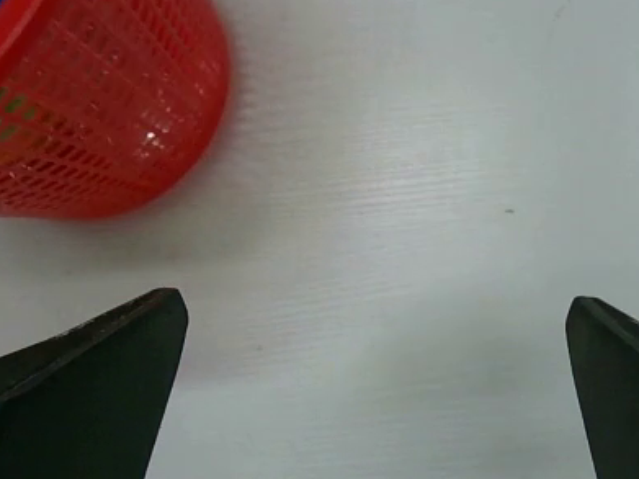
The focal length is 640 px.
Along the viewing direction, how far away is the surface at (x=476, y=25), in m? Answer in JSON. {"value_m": 0.383}
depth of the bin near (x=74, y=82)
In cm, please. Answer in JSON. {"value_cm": 23.4}
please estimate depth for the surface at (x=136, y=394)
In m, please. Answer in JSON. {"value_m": 0.131}
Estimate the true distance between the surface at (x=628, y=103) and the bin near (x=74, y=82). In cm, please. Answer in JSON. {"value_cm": 29.6}
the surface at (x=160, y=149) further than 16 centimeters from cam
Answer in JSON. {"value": true}
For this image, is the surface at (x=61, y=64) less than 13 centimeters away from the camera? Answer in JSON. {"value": false}
